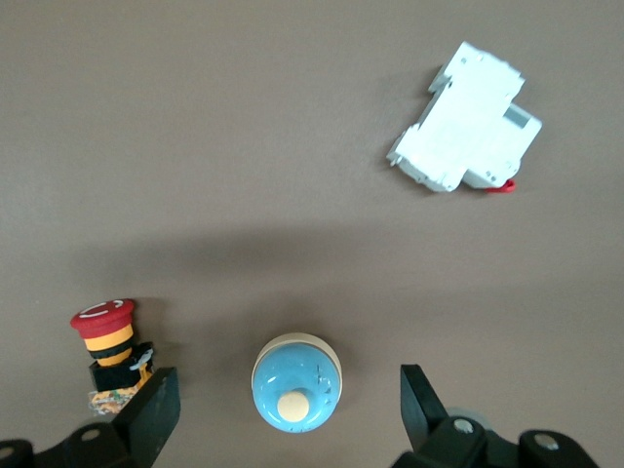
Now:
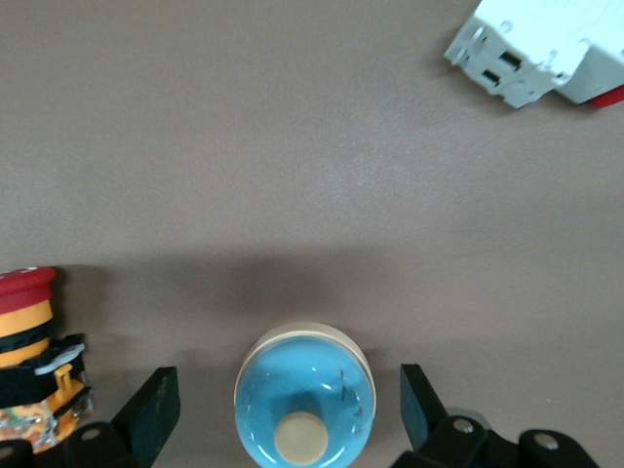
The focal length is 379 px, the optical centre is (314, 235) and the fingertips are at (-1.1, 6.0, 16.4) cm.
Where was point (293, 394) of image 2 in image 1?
[288, 380]
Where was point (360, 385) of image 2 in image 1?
[330, 374]
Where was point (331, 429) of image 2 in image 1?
[311, 401]
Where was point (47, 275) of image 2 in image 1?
[129, 307]
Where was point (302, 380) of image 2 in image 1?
[294, 371]
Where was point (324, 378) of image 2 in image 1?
[307, 370]
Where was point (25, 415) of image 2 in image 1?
[124, 394]
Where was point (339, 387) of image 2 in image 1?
[316, 376]
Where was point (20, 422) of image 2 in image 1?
[121, 398]
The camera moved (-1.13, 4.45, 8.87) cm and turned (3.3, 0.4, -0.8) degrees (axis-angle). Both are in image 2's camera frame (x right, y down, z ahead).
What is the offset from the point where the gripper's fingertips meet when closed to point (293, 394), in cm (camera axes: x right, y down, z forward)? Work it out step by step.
Match in image 1: (288, 380)
Lens distortion: small, but the shift is too small to rely on once the turn is undone
Depth by eye ≈ 14.6 cm
Right of the camera = (x − centre x) × depth / focal length = (293 − 314) × 14.6 / 379 = -0.8 cm
Down from the camera = (y − centre y) × depth / focal length = (394 − 235) × 14.6 / 379 = 6.1 cm
From the fingertips = (right, down, depth) − fingertips = (-0.8, 6.1, 14.6) − (-1.1, 6.0, 16.4) = (0.3, 0.1, -1.8) cm
Would the fingertips close on that exact spot? yes
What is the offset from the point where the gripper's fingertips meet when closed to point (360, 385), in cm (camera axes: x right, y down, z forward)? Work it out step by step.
Match in image 1: (330, 374)
Lens distortion: small
Without the rotation = (330, 374) rotated by (-3.3, -0.4, 0.8) degrees = (326, 399)
Shift in x = 326 − 360 = -34 px
Pixels from centre = 326 − 314 = 12 px
Depth = (focal length × move right − pixels from centre × move ahead) / shift = (379 × (-1.13) − 12 × 8.87) / (-34) = (-428.27 − 106.44) / (-34) = -534.71 / (-34) = 15.7 cm
Right of the camera = (x − centre x) × depth / focal length = (360 − 314) × 15.7 / 379 = 1.9 cm
Down from the camera = (y − centre y) × depth / focal length = (385 − 235) × 15.7 / 379 = 6.2 cm
From the fingertips = (right, down, depth) − fingertips = (1.9, 6.2, 15.7) − (-1.1, 6.0, 16.4) = (3.0, 0.2, -0.7) cm
Would the fingertips close on that exact spot? maybe
